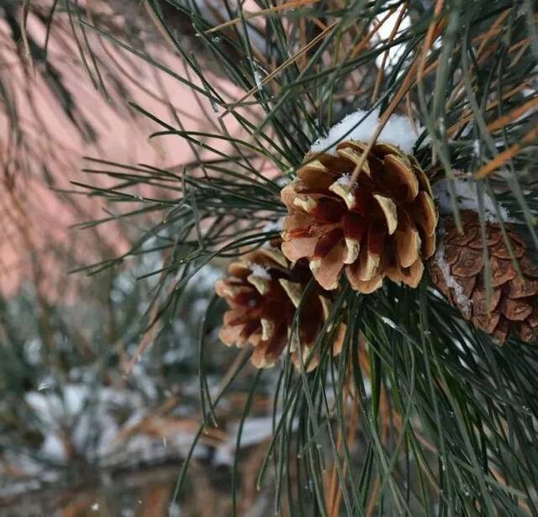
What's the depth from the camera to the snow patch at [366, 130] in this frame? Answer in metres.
Estimated at 0.355 metres.
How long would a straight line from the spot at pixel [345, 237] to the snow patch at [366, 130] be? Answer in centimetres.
It's about 4.4 centimetres.
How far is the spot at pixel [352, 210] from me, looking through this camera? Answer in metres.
Around 0.338 metres.
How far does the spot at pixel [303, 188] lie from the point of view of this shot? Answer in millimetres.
Estimated at 339 millimetres.
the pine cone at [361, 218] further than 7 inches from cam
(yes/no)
yes
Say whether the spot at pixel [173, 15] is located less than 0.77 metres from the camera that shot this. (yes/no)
yes
